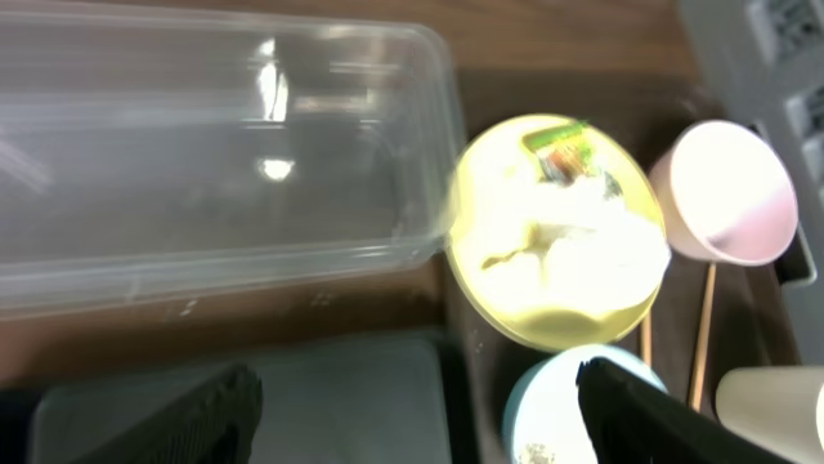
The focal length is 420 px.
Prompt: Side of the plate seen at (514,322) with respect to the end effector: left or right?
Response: Right, as far as I can tell.

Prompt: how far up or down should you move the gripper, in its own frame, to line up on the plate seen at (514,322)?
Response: Go 12.4 cm down.

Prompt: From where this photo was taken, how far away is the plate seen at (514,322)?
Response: Somewhere near 30.9 cm.

